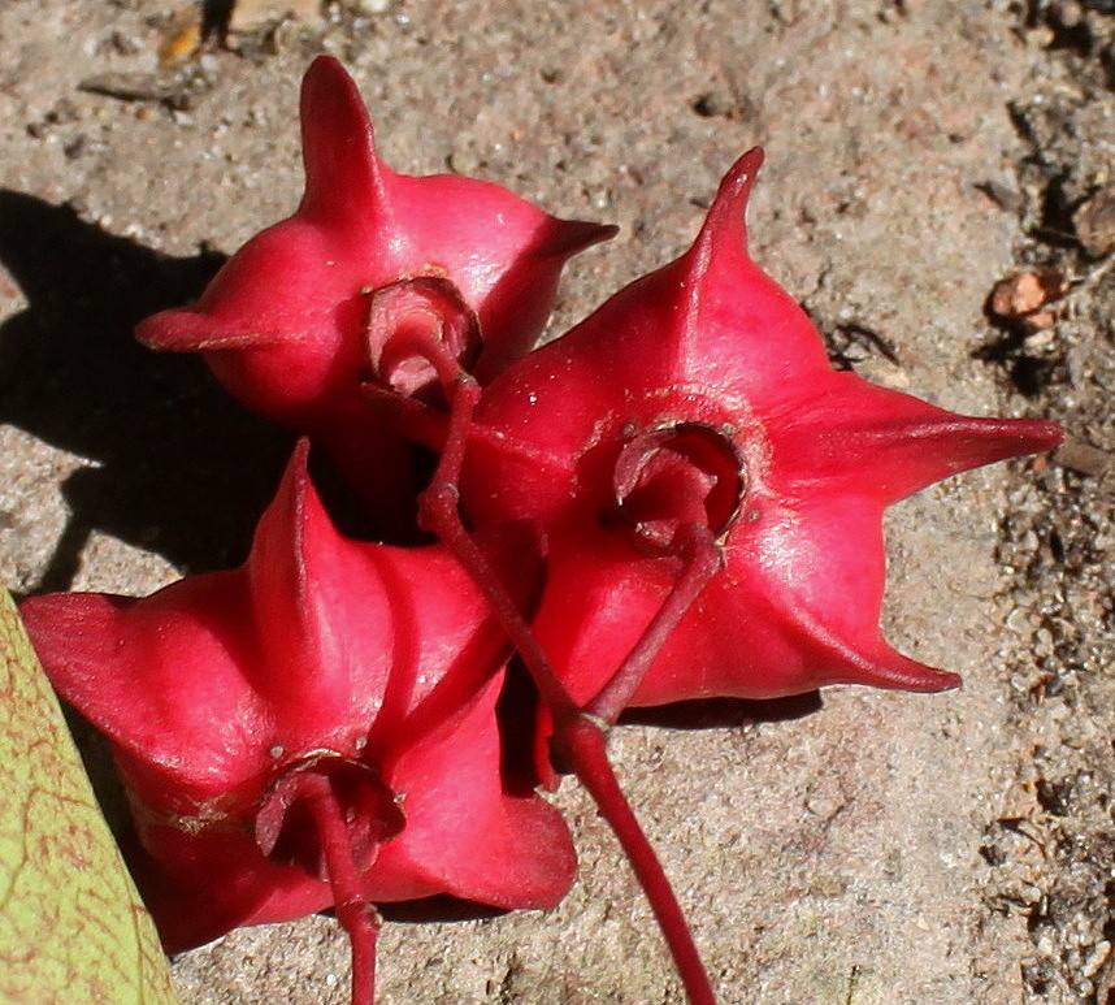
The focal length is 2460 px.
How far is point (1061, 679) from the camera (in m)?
0.170
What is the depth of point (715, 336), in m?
0.145
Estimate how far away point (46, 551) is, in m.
0.171
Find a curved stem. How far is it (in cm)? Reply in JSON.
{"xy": [554, 692], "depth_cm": 12.9}
